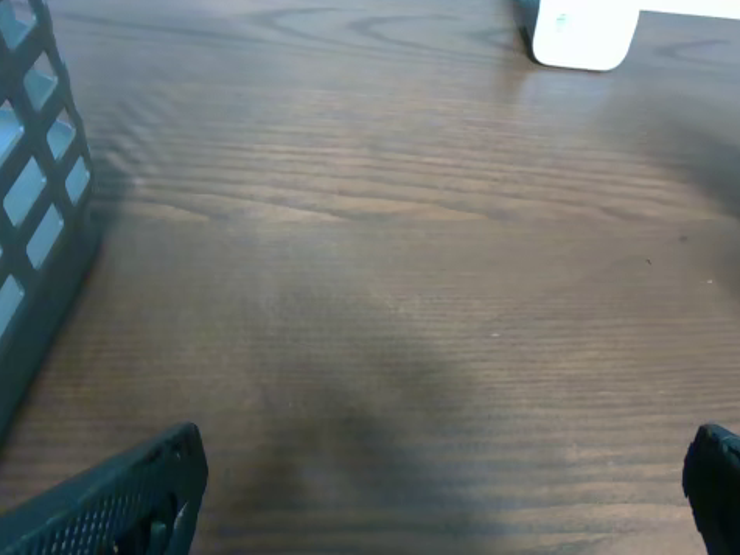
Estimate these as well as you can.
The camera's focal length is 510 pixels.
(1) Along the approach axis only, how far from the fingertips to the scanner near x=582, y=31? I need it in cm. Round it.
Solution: approximately 40 cm
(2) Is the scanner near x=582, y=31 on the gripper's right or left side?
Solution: right
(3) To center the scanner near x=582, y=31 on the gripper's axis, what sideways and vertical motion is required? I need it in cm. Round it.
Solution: right: 12 cm / up: 7 cm
